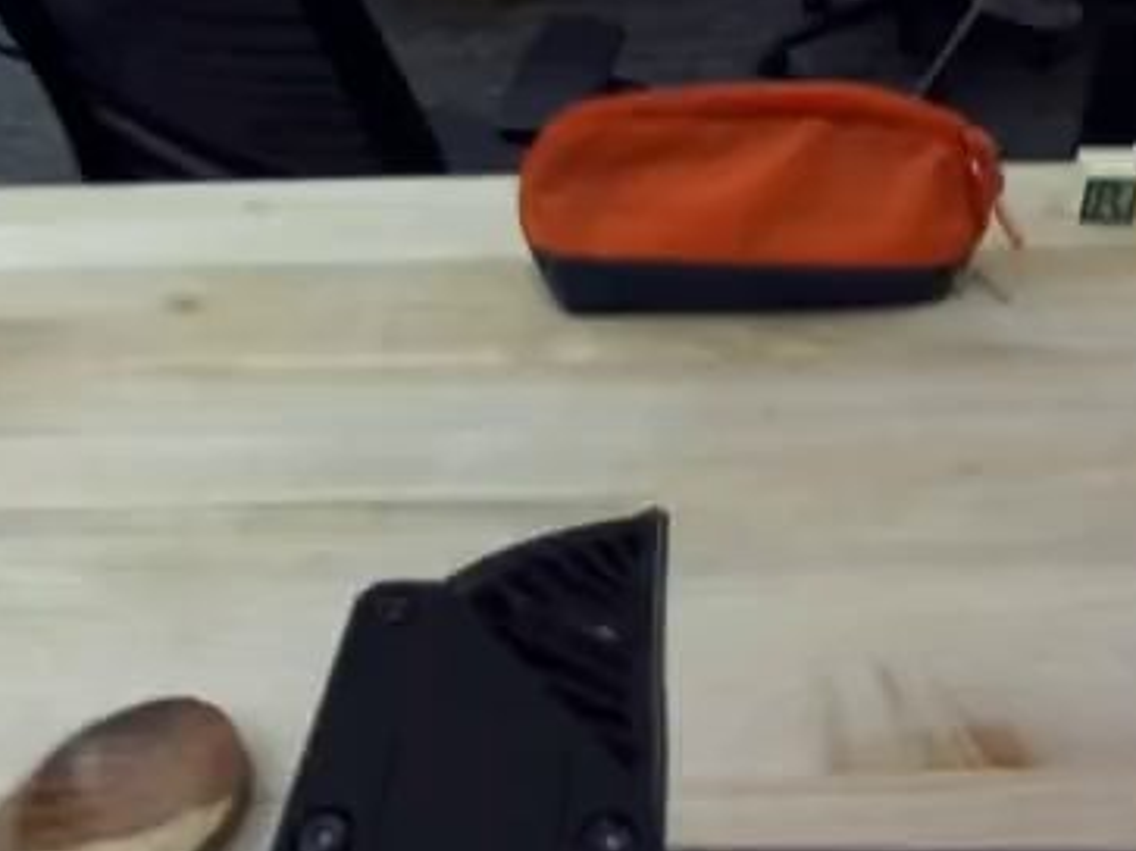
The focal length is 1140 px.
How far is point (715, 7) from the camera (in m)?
3.037
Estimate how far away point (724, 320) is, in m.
0.581
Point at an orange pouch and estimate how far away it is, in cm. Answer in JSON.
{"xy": [765, 189], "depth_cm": 55.4}
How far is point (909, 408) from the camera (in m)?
0.531
